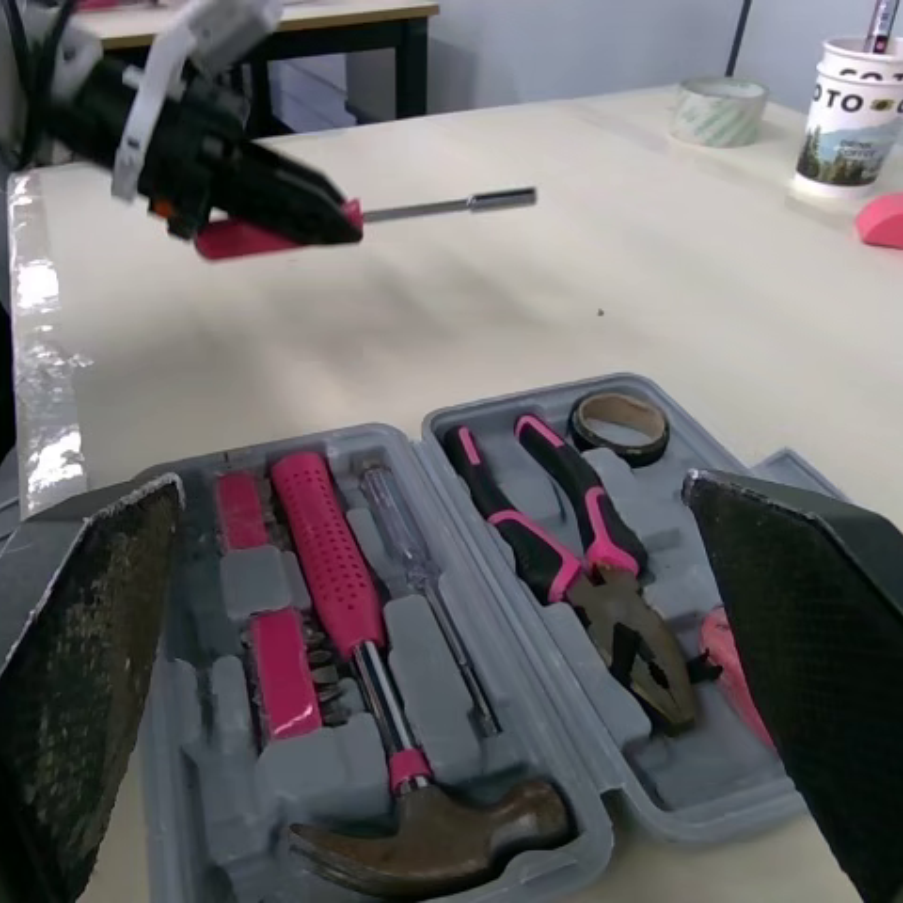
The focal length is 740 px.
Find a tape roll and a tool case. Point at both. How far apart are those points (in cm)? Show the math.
Tape roll: pixel (721, 111), depth: about 64.9 cm
Tool case: pixel (226, 791), depth: about 21.6 cm
Difference in the image plane: about 53.8 cm
Depth difference = 64.9 - 21.6 = 43.3 cm
Total distance = sqrt(difference in the image plane^2 + depth difference^2) = sqrt(53.8^2 + 43.3^2) = 69.1 cm
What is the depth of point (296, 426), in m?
0.363
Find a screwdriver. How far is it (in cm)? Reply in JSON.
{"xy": [222, 239], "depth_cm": 37.1}
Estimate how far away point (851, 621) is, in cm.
6.8
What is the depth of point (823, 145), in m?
0.553
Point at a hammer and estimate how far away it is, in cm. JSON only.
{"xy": [448, 847], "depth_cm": 19.1}
